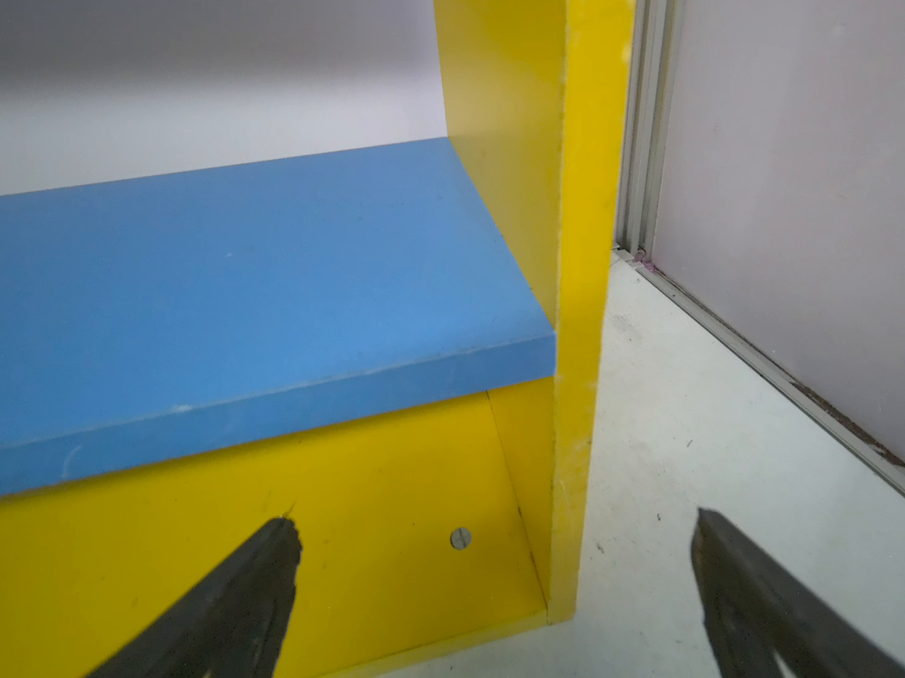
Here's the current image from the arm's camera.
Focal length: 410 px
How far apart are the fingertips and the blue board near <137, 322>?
11.2 centimetres
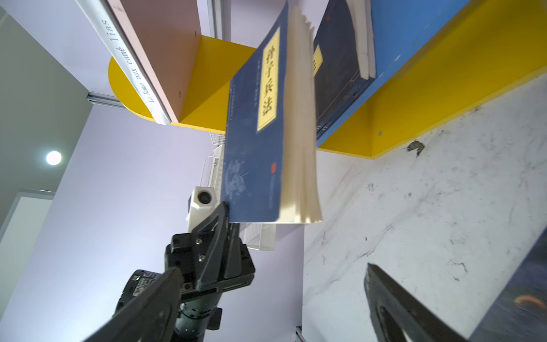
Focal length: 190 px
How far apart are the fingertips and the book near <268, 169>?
7.3 centimetres
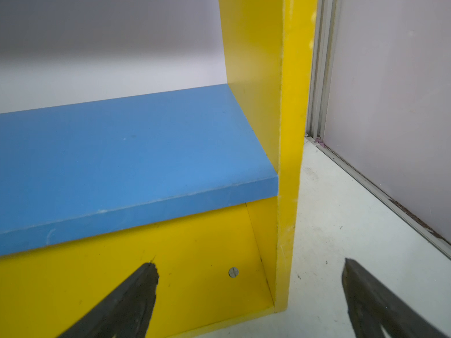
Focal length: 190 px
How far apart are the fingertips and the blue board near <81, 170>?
11.1 centimetres
